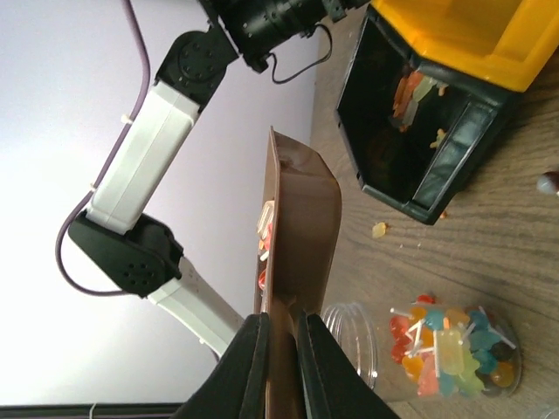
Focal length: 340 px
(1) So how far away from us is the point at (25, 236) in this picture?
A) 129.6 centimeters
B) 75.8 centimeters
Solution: B) 75.8 centimeters
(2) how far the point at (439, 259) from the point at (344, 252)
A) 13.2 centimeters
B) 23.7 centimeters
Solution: B) 23.7 centimeters
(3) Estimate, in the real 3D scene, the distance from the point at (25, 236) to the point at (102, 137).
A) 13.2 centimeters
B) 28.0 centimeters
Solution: B) 28.0 centimeters
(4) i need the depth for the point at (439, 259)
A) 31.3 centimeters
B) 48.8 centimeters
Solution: A) 31.3 centimeters
